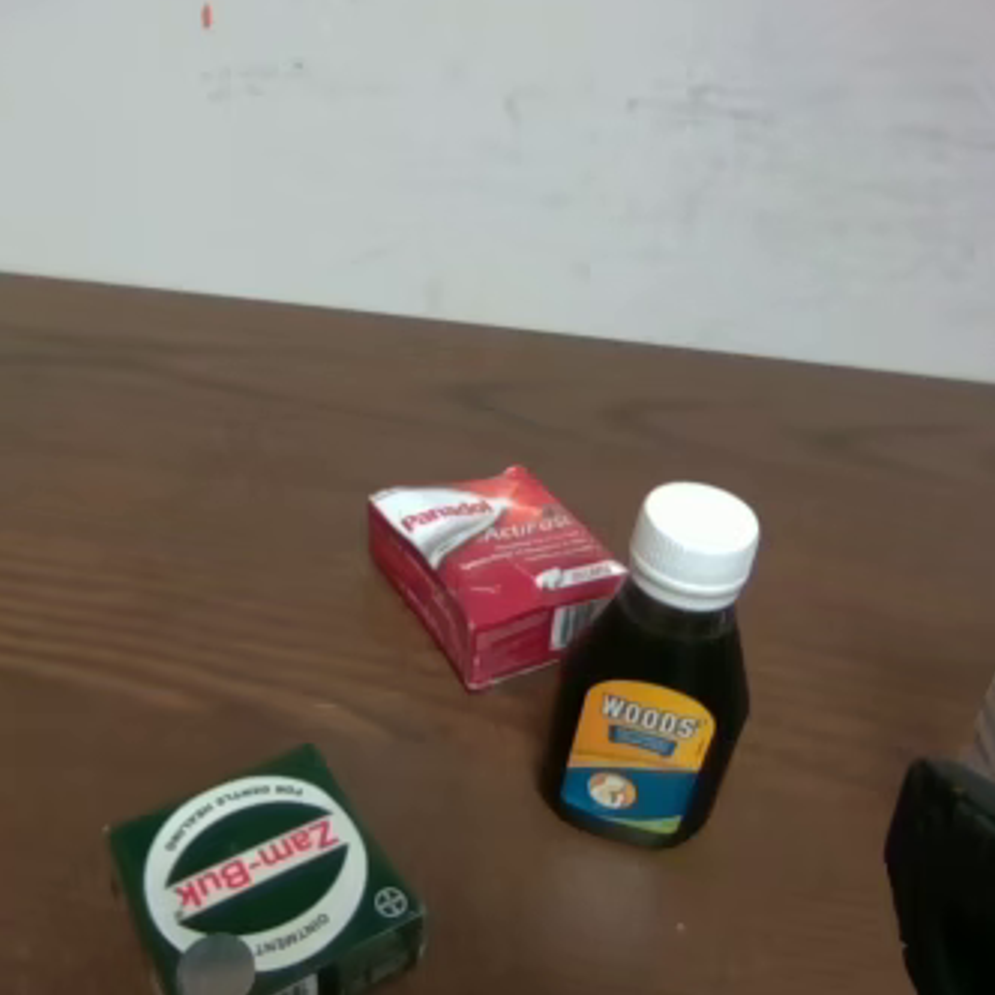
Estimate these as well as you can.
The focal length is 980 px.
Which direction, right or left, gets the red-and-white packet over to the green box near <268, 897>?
Left
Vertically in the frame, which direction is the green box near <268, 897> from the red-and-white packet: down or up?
Down
